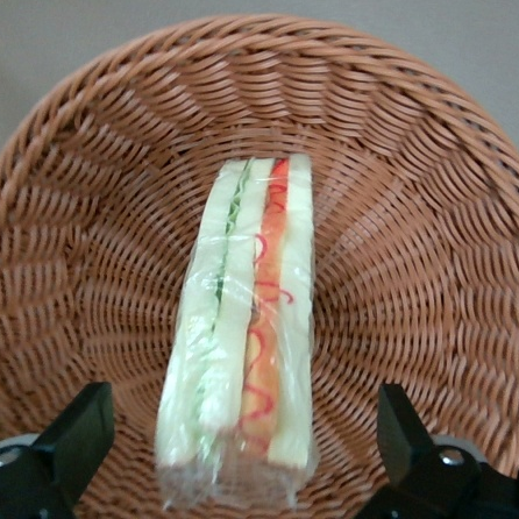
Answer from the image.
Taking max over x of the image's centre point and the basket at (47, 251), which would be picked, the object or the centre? The centre
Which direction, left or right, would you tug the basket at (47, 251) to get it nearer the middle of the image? Right
